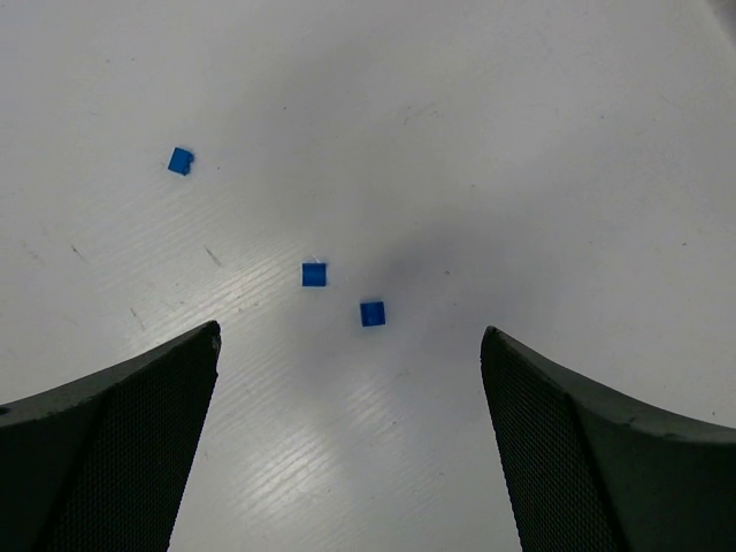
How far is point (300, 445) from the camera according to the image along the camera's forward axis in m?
0.308

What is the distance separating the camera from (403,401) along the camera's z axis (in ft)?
1.032

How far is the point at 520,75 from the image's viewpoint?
32.3 cm

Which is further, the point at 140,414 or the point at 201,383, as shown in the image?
the point at 201,383

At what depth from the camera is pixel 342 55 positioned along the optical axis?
0.311 m

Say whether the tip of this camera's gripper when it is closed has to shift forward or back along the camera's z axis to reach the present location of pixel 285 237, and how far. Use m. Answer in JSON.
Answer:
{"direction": "forward", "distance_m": 0.158}

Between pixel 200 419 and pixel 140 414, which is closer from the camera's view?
pixel 140 414

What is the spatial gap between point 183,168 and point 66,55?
4.23 inches

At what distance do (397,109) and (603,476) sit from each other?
0.939 feet

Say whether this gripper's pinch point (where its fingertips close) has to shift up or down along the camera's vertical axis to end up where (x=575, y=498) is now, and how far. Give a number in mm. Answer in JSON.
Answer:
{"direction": "down", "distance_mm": 22}

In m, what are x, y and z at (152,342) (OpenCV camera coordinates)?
(-0.143, 0.042, 0.299)

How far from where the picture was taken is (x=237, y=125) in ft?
0.998

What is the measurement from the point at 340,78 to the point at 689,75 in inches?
10.31

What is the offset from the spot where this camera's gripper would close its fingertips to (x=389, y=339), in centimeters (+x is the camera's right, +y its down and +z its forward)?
(2.2, 2.5, 16.4)

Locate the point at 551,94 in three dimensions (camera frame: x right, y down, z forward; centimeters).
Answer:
(13.4, -13.4, 32.5)

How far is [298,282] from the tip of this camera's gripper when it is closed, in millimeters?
164

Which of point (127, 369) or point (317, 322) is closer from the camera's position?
point (127, 369)

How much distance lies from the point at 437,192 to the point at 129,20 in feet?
0.780

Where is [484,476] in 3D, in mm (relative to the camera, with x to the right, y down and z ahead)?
(85, 142, 320)

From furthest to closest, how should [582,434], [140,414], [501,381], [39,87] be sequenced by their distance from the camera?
[39,87] → [501,381] → [140,414] → [582,434]

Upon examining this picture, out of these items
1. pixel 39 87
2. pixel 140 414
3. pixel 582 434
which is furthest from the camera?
pixel 39 87

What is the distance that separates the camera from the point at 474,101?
31.9cm

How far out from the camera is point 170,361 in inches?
4.43

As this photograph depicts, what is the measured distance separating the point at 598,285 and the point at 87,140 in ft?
1.211

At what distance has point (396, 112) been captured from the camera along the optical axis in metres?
0.314

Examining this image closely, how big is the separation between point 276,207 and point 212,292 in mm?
72

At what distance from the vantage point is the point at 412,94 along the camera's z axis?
315 mm
